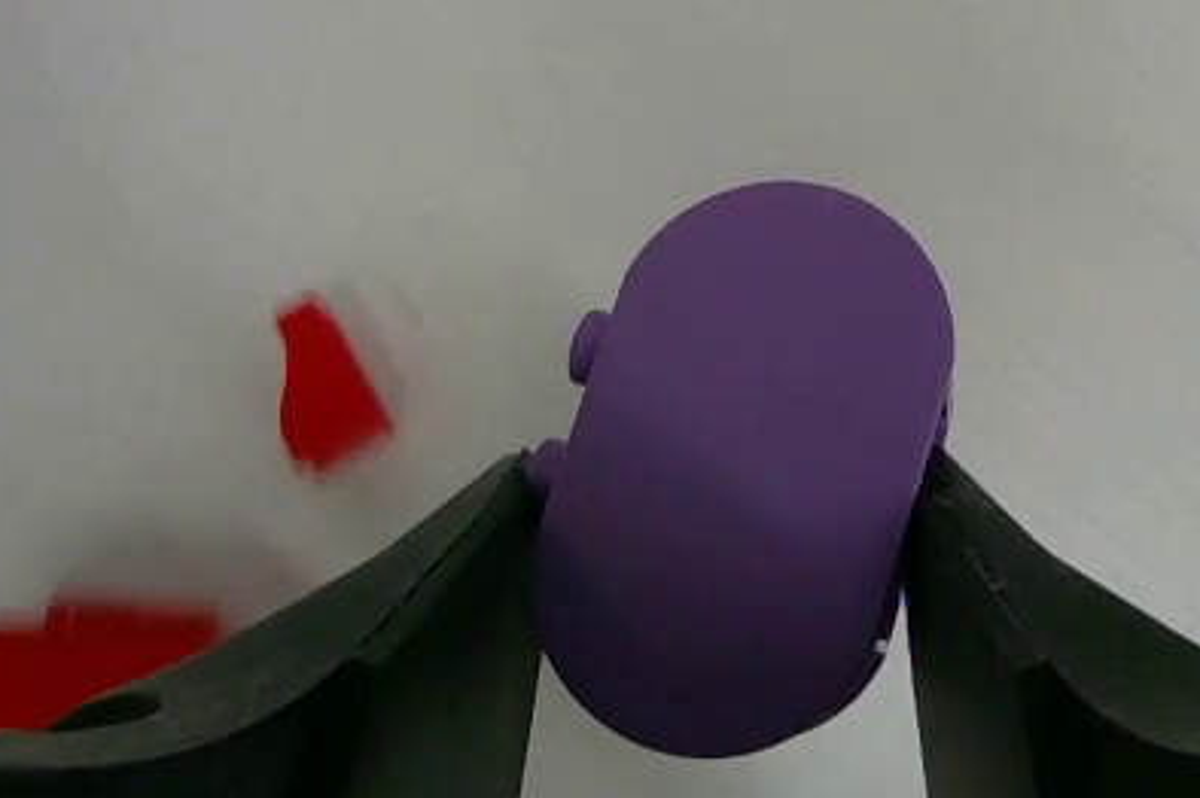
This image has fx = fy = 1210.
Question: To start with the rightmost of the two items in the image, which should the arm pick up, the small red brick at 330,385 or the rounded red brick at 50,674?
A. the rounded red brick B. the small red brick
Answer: B

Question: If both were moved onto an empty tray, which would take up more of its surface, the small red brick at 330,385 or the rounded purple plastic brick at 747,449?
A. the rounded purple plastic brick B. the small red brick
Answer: A

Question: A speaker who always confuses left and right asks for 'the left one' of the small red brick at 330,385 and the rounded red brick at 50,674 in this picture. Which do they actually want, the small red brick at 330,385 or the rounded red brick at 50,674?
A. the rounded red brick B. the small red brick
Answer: B

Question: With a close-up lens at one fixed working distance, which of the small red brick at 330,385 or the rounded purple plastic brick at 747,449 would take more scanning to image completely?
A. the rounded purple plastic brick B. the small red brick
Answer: A

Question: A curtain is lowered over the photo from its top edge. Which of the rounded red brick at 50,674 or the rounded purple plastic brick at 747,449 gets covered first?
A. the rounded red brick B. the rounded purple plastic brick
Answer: B

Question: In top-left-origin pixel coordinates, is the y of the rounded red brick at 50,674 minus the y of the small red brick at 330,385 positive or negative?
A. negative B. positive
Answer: B

